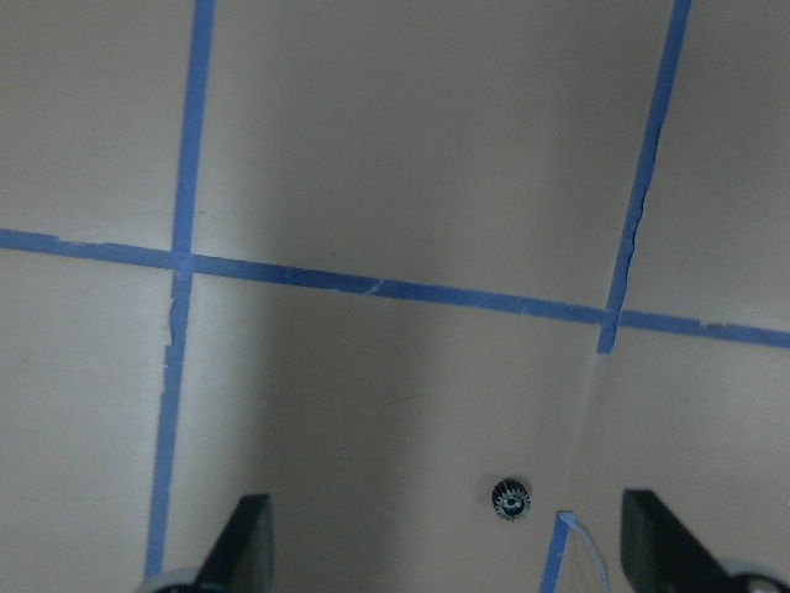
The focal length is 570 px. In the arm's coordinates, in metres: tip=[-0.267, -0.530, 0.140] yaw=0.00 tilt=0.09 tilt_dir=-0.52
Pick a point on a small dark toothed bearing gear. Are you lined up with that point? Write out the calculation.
Small dark toothed bearing gear: at (511, 499)
Going straight down, the gripper lands at: (398, 353)
Gap right in the picture ≈ 0.066 m
Gap up in the picture ≈ -0.094 m
Picture right, in the arm's axes = (cos(yaw), sin(yaw)) = (cos(0.00), sin(0.00)) = (1.000, 0.000)
Picture up, in the arm's axes = (-sin(yaw), cos(yaw)) = (0.000, 1.000)
Move = gap right · picture right + gap up · picture up = 0.066 · (1.000, 0.000) + (-0.094) · (0.000, 1.000) = (0.066, -0.094) m
New position = tip + move = (-0.267, -0.530) + (0.066, -0.094) = (-0.201, -0.624) m
Length of the move = √(0.066² + (-0.094)²) = 0.115 m
Lined up (within 0.02 m)? 0.115 ≥ 0.02, so no
